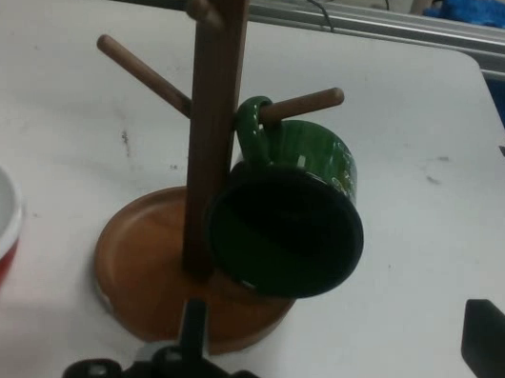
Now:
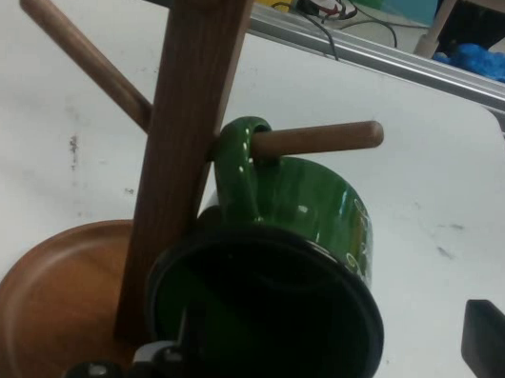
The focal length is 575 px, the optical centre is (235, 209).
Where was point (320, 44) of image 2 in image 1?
[316, 18]
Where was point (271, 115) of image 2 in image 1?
[276, 88]
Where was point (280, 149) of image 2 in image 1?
[279, 115]
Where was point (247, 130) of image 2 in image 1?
[255, 106]
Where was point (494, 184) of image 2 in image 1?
[475, 119]
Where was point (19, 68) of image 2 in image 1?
[70, 83]
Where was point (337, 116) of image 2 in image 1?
[334, 82]
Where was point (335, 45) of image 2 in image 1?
[330, 16]
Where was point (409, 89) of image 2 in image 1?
[396, 48]
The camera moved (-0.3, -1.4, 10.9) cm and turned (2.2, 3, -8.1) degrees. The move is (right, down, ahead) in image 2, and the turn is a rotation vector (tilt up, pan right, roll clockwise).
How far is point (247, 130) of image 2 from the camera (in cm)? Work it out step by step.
Match in image 1: (255, 106)
Lens distortion: small
With the camera's turn undone = (255, 106) rotated by (-2.2, -3, 8.1) degrees = (238, 130)
Shift in x = 238 - 247 = -9 px, too small to triangulate
Depth ≈ 21.0 cm
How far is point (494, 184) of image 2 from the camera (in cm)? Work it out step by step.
Match in image 1: (475, 119)
Lens distortion: small
With the camera's turn undone = (475, 119) rotated by (-2.2, -3, 8.1) degrees = (448, 175)
Shift in x = 448 - 494 = -46 px
Pixels from centre = 448 - 235 = 213 px
Depth = (focal length * move right - pixels from centre * move ahead) / shift = (575 * (-0.3) - 213 * 10.9) / (-46) = (-172.5 - 2321.7) / (-46) = -2494.2 / (-46) = 54.2 cm
